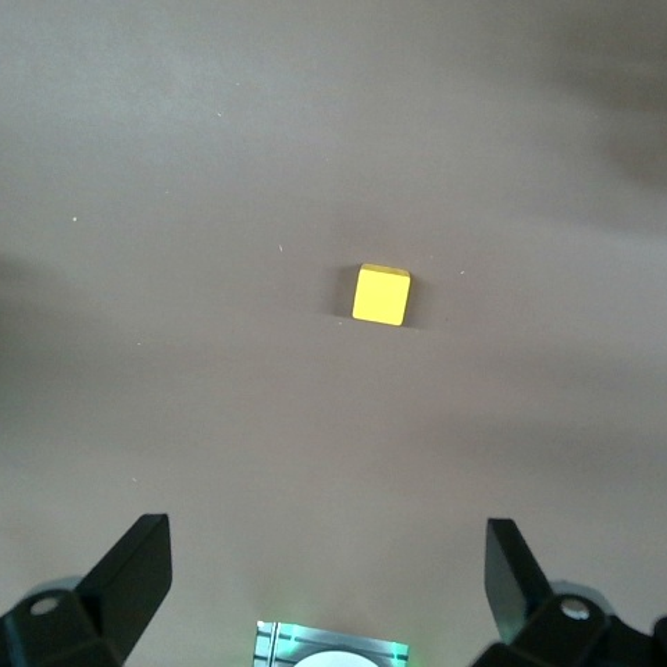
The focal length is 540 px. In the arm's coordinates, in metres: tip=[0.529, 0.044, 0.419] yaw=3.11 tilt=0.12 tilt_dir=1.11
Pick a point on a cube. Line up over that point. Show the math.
Cube: pixel (381, 293)
Spot straight below the gripper: (372, 311)
Gap right in the image ~ 0.008 m
Gap up in the image ~ 0.017 m
Image right, in the arm's axes = (cos(yaw), sin(yaw)) = (cos(3.11), sin(3.11)) = (-1.000, 0.032)
Image up, in the arm's axes = (-sin(yaw), cos(yaw)) = (-0.032, -1.000)
Move = gap right * image right + gap up * image up = 0.008 * (-1.000, 0.032) + 0.017 * (-0.032, -1.000) = (-0.009, -0.017) m
Goal = tip + move = (0.529, 0.044) + (-0.009, -0.017) = (0.520, 0.027) m
Length of the move = sqrt((-0.009)**2 + (-0.017)**2) = 0.019 m
Lined up before the move (within 0.02 m)? 0.019 < 0.02, so yes
